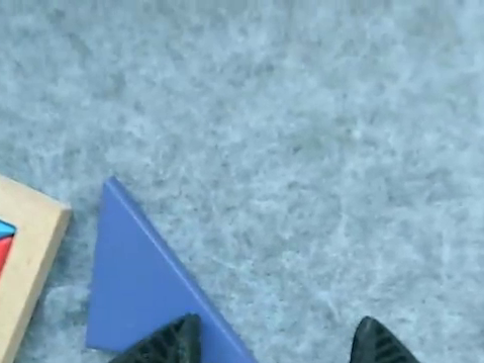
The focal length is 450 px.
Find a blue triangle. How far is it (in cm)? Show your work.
Position in the image: (132, 273)
Edge pixels: (88, 347), (187, 271)
Size in the image = √((187 − 88)² + (347 − 271)²) = 125 px
Actual size ≈ 3.6 cm
Distance from the camera = focal length × actual size ÷ size in the image = 450 × 3.6 ÷ 125 = 13.0 cm
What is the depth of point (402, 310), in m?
0.131
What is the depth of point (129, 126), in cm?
12.6
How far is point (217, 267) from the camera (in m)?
0.130
